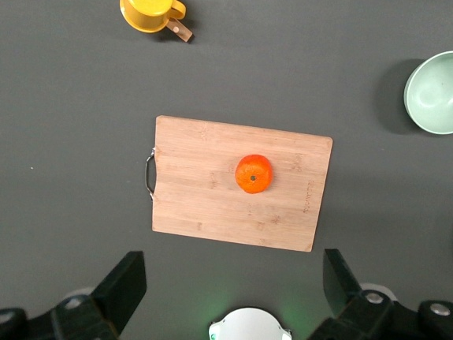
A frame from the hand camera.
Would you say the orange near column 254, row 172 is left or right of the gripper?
Right.
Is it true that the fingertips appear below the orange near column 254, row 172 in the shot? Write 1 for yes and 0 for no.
1.
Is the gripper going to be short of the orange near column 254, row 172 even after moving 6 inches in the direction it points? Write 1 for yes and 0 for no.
1
